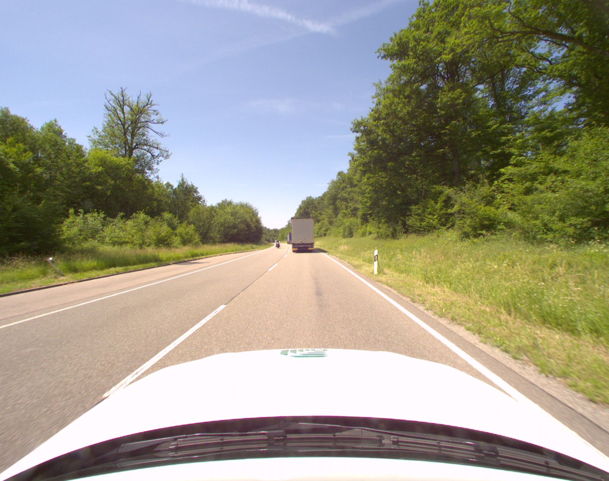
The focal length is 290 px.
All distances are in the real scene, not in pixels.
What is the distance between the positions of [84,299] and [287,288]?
568 centimetres

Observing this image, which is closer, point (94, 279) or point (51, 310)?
point (51, 310)

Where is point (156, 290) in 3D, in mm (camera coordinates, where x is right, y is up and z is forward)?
(-4781, -1583, 9340)

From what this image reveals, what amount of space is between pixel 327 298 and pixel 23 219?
20874mm

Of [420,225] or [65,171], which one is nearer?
[420,225]

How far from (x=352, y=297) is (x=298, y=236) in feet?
80.3

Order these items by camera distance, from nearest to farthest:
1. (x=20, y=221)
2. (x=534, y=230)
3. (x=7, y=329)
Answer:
(x=7, y=329) < (x=534, y=230) < (x=20, y=221)

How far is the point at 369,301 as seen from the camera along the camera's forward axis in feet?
23.4

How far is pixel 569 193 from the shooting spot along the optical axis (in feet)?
32.5

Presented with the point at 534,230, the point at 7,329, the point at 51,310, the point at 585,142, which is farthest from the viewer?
the point at 534,230

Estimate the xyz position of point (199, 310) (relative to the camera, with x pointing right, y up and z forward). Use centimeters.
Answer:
(-233, -153, 645)

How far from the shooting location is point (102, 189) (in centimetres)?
3878

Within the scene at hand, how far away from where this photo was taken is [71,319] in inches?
236

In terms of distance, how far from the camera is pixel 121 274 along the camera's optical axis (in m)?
13.9

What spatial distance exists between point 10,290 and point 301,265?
1208cm

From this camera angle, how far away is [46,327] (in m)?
5.36

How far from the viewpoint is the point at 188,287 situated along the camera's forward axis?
32.0ft

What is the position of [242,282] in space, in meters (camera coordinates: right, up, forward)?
(-2.27, -1.51, 10.67)

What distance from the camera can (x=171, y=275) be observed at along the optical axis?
1336cm

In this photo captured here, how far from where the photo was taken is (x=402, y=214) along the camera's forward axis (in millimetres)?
35581

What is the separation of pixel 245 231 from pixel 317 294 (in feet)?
173

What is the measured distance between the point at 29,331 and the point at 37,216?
1876 centimetres

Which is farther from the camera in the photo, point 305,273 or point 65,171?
point 65,171
